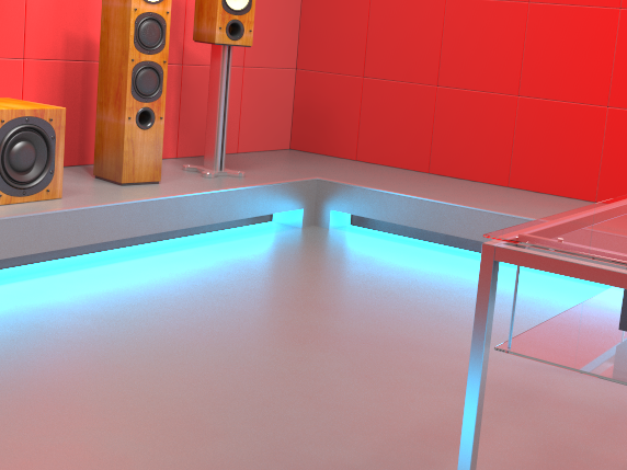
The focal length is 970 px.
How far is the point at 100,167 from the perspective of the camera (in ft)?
14.5

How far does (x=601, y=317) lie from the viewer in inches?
76.3

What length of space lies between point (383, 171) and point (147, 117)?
1.58 m

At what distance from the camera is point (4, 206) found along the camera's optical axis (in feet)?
12.1

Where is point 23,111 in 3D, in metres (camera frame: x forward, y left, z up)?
(3.69, 1.07, 0.46)

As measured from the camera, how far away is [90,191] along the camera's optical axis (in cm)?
413

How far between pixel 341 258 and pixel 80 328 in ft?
4.94

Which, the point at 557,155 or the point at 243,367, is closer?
the point at 243,367

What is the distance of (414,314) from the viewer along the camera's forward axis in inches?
141

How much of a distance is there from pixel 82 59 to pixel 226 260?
4.15 ft

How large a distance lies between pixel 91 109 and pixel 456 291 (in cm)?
201

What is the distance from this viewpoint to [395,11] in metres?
5.52

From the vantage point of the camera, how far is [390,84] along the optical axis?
5.59m

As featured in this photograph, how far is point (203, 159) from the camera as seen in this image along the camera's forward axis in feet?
17.5

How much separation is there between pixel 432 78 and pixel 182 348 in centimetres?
290

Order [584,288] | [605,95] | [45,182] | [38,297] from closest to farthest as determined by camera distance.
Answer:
[38,297] < [45,182] < [584,288] < [605,95]

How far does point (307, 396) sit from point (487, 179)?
9.39 ft

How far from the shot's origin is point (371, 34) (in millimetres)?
5631

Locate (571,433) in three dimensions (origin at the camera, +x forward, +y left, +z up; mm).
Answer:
(2586, -690, -531)

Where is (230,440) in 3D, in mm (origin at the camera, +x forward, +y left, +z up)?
(2404, 198, -497)

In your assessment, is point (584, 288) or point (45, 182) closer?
point (45, 182)

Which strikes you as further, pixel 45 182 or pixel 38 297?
pixel 45 182

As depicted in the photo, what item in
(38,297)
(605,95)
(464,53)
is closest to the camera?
(38,297)
